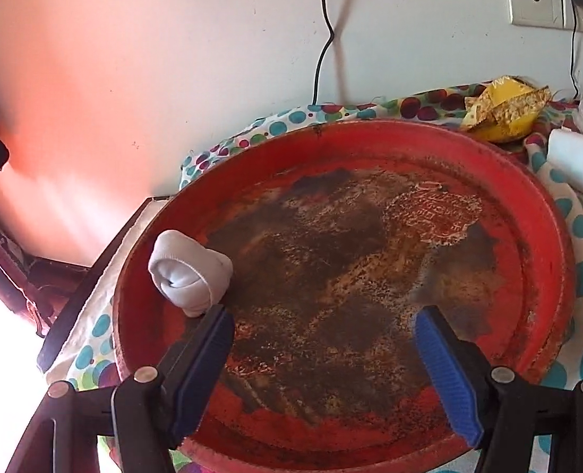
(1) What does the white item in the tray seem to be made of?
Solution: Soft fabric
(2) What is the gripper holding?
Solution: Nothing
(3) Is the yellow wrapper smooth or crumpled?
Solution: The yellow wrapper is crumpled.
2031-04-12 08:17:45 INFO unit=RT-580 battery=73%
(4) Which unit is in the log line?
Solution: RT-580
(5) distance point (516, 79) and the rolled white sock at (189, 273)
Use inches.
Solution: 18.6 inches.
